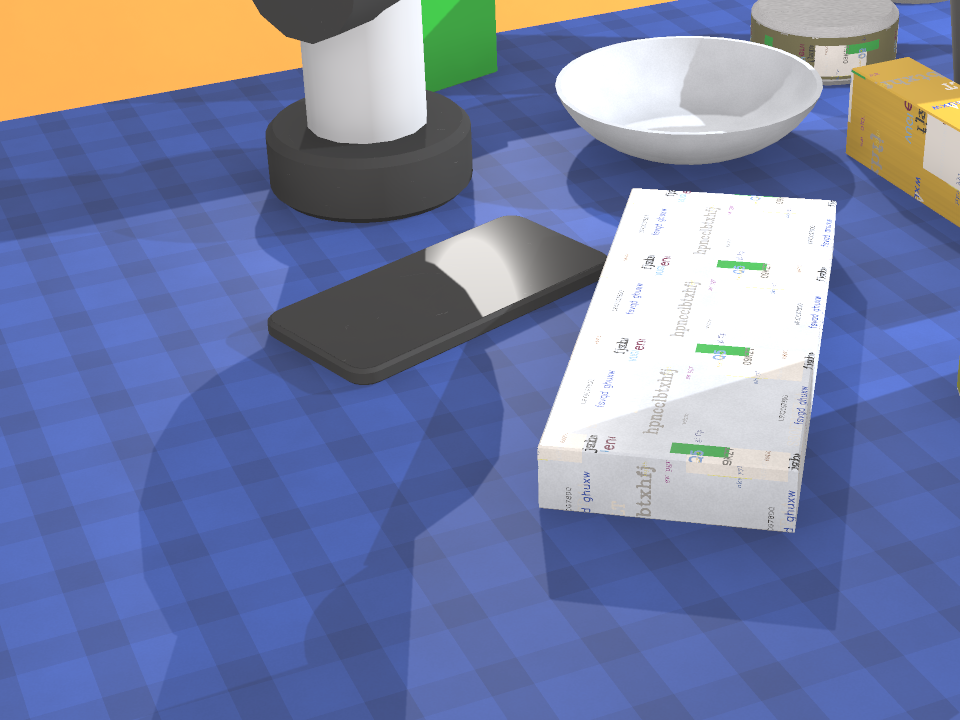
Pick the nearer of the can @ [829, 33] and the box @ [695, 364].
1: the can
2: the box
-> 2: the box
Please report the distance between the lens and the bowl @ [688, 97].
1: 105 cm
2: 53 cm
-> 1: 105 cm
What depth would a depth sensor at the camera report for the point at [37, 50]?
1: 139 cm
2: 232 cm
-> 1: 139 cm
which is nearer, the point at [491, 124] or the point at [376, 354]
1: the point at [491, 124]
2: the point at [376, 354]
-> 2: the point at [376, 354]
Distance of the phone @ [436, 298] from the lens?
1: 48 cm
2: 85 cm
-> 2: 85 cm
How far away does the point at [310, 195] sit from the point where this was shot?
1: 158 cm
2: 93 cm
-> 2: 93 cm
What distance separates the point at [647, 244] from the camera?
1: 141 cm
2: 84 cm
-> 2: 84 cm
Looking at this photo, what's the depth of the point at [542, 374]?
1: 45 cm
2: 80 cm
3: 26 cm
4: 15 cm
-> 2: 80 cm
